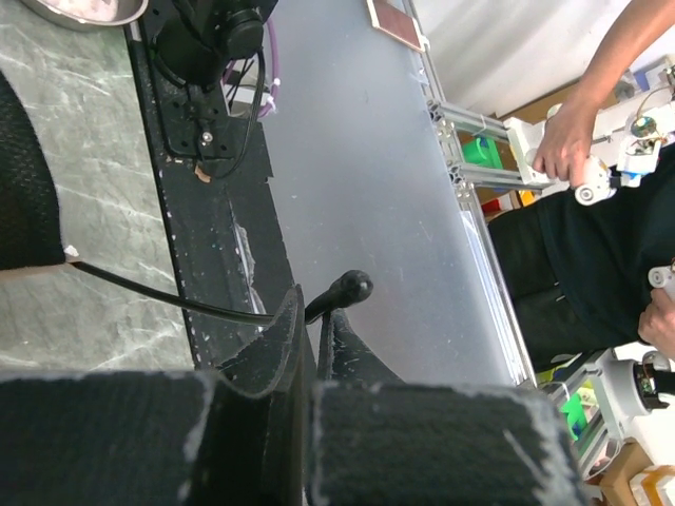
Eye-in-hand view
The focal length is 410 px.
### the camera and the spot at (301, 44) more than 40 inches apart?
No.

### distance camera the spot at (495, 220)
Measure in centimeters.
About 101.7 centimeters.

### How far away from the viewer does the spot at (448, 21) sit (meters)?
About 1.069 meters.

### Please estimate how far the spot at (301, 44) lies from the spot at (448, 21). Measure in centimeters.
About 70.5 centimeters.

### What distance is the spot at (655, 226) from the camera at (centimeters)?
About 76.6 centimeters.

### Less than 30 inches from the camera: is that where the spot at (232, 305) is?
Yes.

